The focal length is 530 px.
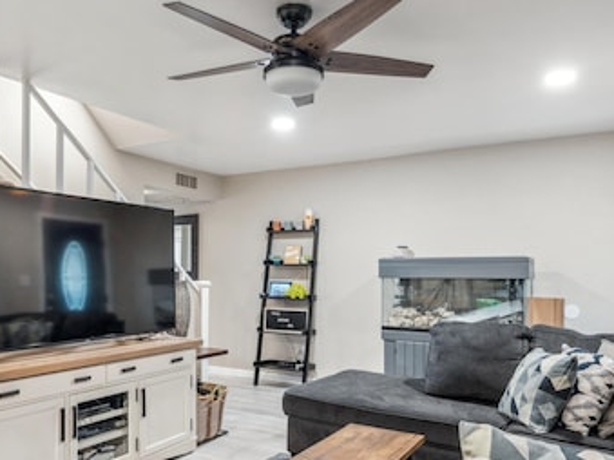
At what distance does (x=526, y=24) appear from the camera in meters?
2.66

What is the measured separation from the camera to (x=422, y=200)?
17.5 ft

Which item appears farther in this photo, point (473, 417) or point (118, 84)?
point (118, 84)

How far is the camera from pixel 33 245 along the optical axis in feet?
9.62

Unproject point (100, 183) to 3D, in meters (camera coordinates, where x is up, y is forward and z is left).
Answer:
(0.42, 5.02, 1.95)

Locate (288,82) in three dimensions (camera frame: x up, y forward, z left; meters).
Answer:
(0.66, 2.45, 0.08)

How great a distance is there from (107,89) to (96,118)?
1.58 meters

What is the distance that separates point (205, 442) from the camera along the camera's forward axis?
12.3 feet

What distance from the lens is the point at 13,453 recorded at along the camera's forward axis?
2.53m

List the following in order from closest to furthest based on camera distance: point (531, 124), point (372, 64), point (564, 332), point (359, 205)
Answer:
1. point (372, 64)
2. point (564, 332)
3. point (531, 124)
4. point (359, 205)

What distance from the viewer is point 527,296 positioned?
4.56 m

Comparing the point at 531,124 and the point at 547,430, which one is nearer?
the point at 547,430

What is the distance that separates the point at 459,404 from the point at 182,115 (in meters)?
2.86

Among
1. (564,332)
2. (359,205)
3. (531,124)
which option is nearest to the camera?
(564,332)

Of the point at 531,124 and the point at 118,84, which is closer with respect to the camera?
the point at 118,84

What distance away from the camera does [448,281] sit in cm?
488

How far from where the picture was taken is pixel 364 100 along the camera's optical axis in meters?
3.79

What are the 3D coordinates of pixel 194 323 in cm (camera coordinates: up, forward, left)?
(-81, 453, 97)

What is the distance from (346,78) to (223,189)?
11.3ft

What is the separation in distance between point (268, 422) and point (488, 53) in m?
3.17

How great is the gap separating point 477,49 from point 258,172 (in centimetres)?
370

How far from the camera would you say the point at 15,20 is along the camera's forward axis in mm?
2623

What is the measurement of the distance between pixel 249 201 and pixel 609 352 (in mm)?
4402
